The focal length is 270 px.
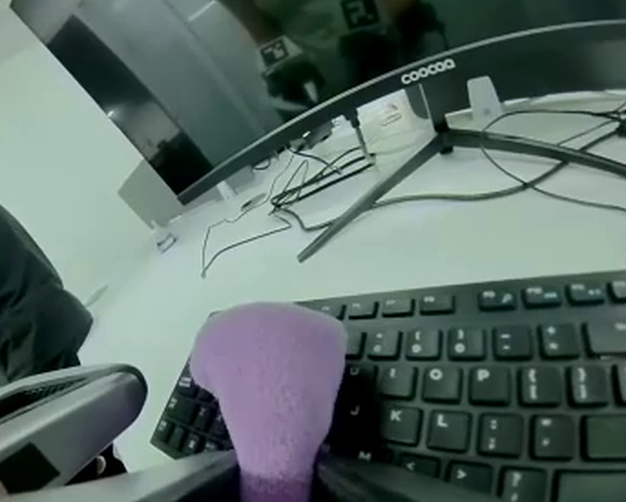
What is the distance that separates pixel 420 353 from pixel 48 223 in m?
1.859

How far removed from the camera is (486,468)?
69mm

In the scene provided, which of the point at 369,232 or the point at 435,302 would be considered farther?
the point at 369,232

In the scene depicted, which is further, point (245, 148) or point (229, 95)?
point (245, 148)

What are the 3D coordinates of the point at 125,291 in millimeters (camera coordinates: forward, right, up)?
(650, -514, -91)

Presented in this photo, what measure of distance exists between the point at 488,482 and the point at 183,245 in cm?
70.0

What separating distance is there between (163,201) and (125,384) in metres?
1.023

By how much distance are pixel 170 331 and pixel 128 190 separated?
97.1 cm

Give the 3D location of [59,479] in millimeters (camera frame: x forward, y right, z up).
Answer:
(56, -98, -83)

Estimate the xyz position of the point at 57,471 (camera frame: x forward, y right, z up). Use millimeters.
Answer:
(56, -98, -80)

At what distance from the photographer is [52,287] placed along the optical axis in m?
0.522

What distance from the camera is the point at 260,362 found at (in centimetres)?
9.2

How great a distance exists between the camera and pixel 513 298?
112 millimetres

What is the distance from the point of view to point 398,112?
559 millimetres

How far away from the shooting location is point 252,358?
0.305 ft

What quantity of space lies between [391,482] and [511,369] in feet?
0.220

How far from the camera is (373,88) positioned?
23.0 cm

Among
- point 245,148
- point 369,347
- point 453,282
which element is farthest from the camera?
point 245,148

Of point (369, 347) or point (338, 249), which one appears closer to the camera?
point (369, 347)

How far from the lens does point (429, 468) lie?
7.8cm

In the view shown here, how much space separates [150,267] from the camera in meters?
0.678

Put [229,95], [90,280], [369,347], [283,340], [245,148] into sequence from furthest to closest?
[90,280] → [245,148] → [229,95] → [369,347] → [283,340]

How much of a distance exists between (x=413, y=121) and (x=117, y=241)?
5.143 feet
